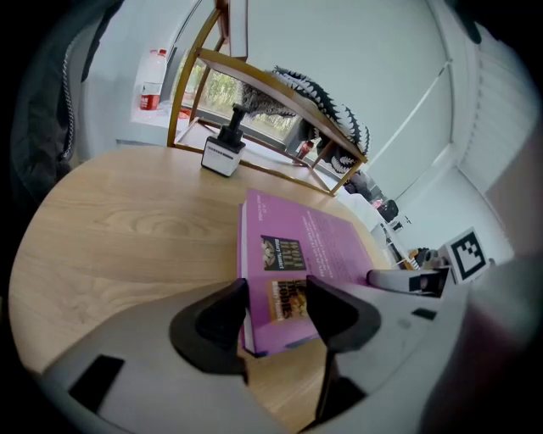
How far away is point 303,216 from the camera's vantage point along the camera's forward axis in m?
0.141

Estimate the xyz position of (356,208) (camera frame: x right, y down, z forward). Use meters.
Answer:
(0.730, -0.074, 1.013)

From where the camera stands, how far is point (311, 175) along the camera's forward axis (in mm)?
663

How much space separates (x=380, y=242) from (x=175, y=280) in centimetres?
151.3

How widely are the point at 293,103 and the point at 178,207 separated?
35.9 cm

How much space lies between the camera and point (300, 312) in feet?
0.289

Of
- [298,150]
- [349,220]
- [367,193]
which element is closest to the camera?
[349,220]

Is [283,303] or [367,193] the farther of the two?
[367,193]

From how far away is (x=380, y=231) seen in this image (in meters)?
1.084

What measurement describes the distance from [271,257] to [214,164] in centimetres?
22.3

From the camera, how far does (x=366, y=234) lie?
516mm

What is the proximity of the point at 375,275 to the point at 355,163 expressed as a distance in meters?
0.546

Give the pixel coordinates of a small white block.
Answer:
[221, 152]

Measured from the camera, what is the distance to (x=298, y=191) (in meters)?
0.406

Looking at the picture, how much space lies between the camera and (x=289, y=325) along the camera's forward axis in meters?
0.078

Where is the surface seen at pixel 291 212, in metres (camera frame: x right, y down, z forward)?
(0.019, -0.004, 0.136)

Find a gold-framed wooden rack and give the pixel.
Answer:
(262, 86)

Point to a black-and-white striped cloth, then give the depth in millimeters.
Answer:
(327, 107), 251 millimeters

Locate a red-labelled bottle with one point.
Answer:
(152, 80)

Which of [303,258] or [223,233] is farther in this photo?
[223,233]

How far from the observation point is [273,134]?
34.84 inches
